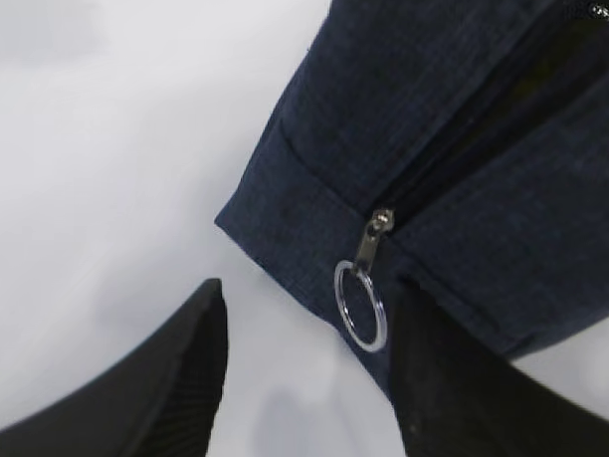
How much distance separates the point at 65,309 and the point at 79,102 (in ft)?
0.540

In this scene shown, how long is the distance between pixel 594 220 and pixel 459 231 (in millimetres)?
32

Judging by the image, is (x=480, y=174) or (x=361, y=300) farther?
(x=361, y=300)

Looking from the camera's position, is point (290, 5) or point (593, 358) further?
point (290, 5)

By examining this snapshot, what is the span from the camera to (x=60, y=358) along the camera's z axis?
0.228 meters

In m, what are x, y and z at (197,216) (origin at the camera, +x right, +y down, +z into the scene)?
(-0.061, -0.007, 0.279)

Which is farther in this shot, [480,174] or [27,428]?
[480,174]

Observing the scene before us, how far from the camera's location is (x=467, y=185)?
4.54 inches

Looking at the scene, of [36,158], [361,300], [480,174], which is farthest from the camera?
[36,158]

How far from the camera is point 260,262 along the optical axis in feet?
0.679

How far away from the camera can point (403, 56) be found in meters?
0.115

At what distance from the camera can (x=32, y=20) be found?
0.405m

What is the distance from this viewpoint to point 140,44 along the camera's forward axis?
0.390 metres

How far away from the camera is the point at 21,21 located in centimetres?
40.5

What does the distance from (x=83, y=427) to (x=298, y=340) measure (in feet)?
0.570

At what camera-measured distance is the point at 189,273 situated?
0.839 ft

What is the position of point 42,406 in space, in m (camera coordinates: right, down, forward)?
(-0.112, 0.076, 0.215)

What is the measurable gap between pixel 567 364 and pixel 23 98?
369mm

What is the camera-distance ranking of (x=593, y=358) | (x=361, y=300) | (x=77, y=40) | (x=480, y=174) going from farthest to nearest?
1. (x=77, y=40)
2. (x=593, y=358)
3. (x=361, y=300)
4. (x=480, y=174)

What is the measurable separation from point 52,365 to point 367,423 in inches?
5.62

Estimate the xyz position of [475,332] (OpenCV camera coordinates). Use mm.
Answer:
(51, 31, 149)

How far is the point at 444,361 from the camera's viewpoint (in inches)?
3.22
